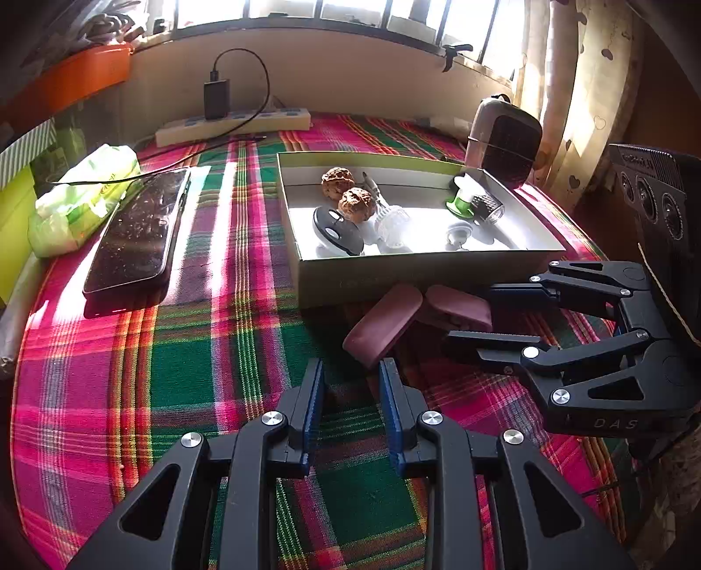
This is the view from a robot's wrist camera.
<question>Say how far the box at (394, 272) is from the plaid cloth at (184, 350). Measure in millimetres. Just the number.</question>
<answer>121</answer>
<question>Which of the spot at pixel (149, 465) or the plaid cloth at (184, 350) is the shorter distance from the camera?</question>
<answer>spot at pixel (149, 465)</answer>
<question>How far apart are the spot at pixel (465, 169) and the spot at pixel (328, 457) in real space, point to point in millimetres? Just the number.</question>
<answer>306</answer>
